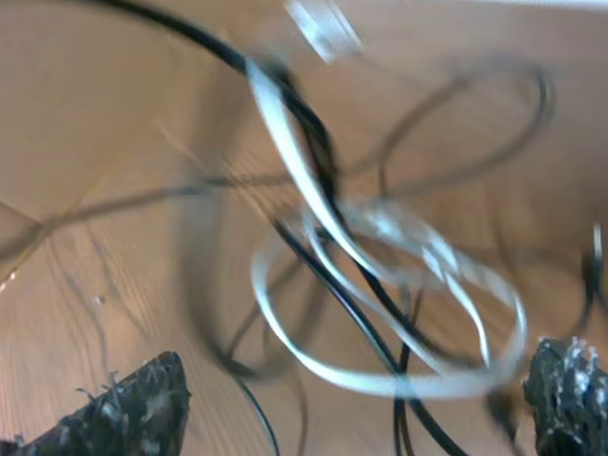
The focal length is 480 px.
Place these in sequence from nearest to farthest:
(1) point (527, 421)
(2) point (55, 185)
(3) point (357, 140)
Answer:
(1) point (527, 421) → (3) point (357, 140) → (2) point (55, 185)

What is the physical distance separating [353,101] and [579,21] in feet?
0.797

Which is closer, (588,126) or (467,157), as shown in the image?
(588,126)

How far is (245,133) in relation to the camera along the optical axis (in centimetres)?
65.7

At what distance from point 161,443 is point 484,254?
314 millimetres

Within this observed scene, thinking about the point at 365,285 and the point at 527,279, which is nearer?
the point at 527,279

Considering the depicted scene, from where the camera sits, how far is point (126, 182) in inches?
31.33

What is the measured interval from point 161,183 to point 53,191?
25.0 cm

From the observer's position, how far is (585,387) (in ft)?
0.241

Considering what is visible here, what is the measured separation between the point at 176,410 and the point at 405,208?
35.3cm

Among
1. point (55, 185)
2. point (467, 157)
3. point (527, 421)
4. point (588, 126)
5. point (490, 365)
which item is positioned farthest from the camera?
point (55, 185)

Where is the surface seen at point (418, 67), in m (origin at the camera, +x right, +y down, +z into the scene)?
(0.127, -0.178, 0.517)

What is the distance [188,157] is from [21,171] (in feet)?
0.998

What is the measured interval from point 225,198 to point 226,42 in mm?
391

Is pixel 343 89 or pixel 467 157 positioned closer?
pixel 467 157

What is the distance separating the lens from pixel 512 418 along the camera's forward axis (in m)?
0.289

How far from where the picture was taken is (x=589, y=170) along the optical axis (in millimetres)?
339

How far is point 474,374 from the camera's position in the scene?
0.317 m

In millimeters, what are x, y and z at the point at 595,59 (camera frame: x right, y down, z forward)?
(250, -144, 385)

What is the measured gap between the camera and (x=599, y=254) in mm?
305

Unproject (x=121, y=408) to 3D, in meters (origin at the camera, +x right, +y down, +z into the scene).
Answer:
(-0.028, 0.028, 0.077)

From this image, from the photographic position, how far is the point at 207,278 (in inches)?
21.40

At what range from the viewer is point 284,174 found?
0.558 m
